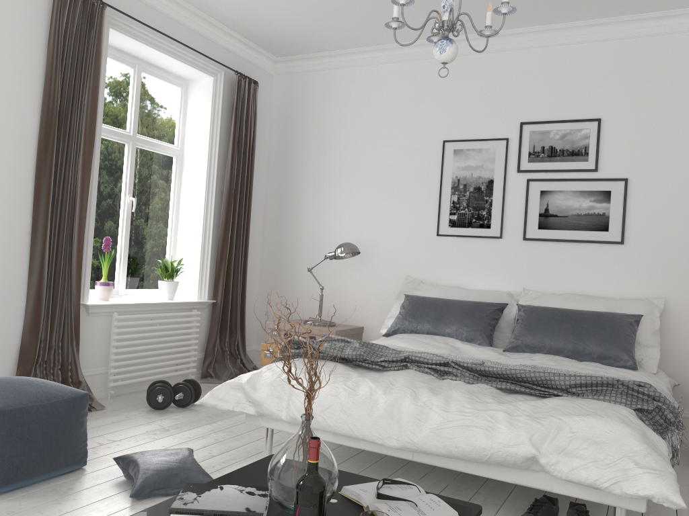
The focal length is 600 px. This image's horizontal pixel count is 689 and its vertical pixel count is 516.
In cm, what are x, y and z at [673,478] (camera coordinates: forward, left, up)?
(211, -116, -78)

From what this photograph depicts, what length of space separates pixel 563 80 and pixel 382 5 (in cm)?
151

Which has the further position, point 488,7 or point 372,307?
point 372,307

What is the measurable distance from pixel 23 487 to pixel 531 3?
427cm

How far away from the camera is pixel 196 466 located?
2696 mm

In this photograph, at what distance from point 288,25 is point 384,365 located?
316 cm

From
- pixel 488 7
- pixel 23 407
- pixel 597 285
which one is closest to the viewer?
pixel 23 407

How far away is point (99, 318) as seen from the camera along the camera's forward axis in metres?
4.20

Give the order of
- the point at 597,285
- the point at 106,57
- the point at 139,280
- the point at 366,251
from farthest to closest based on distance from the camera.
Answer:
the point at 366,251 > the point at 139,280 > the point at 597,285 > the point at 106,57

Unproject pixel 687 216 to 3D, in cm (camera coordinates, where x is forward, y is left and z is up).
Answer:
(420, -241, 29)

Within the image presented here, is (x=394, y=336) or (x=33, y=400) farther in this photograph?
(x=394, y=336)

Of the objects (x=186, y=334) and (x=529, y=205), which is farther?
(x=186, y=334)

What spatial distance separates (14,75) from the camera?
3556 millimetres

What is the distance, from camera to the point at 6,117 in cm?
353

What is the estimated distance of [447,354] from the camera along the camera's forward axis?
3.87 m

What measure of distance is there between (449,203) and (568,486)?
296cm

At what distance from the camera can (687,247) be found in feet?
13.7

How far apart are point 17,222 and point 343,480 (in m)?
2.71

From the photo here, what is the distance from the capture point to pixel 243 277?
5496 millimetres

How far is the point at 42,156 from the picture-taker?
3696mm

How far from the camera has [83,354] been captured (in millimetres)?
4100

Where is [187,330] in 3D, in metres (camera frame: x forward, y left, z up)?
(4.84, 1.28, -0.59)

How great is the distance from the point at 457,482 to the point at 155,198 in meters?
3.42
